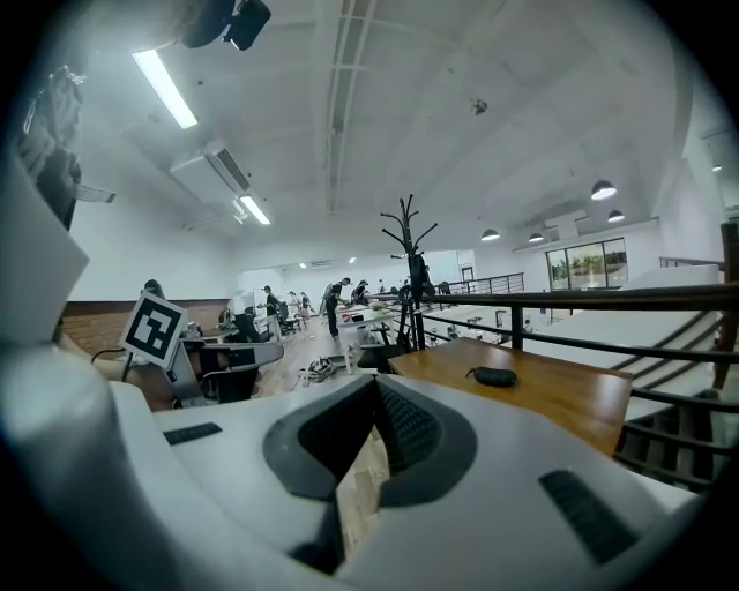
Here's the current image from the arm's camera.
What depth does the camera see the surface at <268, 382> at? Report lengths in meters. I'd say 2.267m.
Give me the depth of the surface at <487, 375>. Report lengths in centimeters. Roughly 56.8cm.
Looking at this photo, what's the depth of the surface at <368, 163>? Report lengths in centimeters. I'd say 302.4cm.
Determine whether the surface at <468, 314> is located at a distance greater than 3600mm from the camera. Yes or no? yes
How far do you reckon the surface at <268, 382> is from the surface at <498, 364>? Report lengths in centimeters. Close to 292.7cm.
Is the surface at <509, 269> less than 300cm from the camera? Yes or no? no
